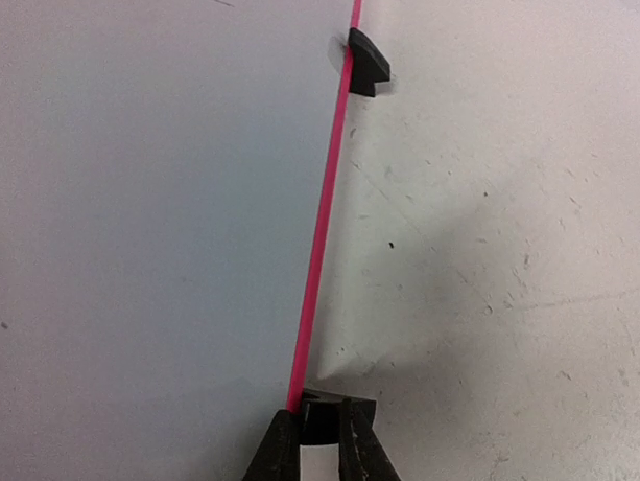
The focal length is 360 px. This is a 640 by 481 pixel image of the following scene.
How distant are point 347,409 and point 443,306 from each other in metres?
0.07

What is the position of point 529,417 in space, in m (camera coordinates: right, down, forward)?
(0.084, 0.071, 0.115)

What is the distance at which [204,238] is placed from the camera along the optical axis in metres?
0.09

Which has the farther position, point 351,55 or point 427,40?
point 427,40

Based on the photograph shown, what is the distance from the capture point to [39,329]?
0.177 ft

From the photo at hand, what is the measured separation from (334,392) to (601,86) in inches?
10.71

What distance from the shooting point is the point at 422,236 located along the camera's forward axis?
0.487 ft

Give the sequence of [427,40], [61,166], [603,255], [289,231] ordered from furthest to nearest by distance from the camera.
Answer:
[427,40] → [603,255] → [289,231] → [61,166]

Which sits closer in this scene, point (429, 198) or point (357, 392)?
point (357, 392)

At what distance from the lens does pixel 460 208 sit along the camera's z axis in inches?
6.03

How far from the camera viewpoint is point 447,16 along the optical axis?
0.22 m

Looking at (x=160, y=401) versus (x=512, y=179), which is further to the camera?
(x=512, y=179)

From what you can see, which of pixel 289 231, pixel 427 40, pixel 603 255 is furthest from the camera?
pixel 427 40

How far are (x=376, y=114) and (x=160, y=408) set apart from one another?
0.529 feet

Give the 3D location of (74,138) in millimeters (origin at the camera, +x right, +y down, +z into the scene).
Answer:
(-52, -22, 62)

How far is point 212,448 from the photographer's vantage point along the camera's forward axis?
82mm

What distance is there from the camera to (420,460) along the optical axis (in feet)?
0.37

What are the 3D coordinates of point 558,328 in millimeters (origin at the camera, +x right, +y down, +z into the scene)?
(103, 38, 129)

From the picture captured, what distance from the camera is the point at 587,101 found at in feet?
0.60

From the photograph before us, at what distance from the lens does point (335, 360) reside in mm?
129

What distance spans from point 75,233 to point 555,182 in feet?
0.66

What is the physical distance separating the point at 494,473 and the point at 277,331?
10.2cm
